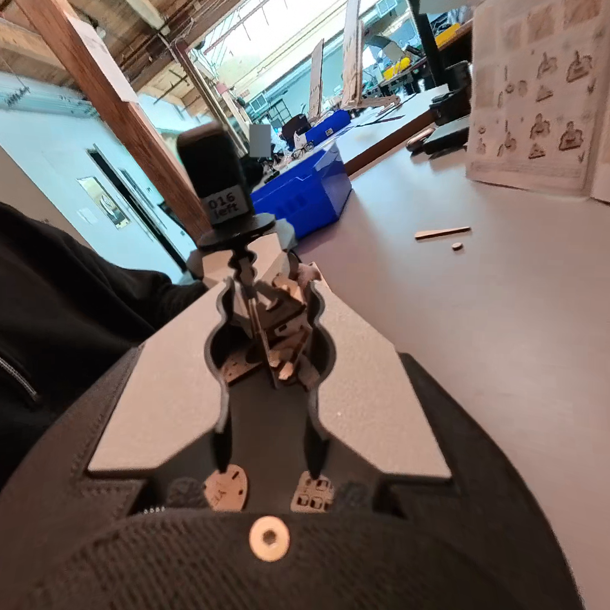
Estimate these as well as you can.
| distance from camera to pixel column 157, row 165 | 1.881 m |
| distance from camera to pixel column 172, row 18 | 4.878 m |
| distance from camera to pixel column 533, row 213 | 0.310 m |
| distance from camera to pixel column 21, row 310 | 0.270 m |
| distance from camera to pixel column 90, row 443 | 0.063 m |
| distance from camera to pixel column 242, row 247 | 0.273 m |
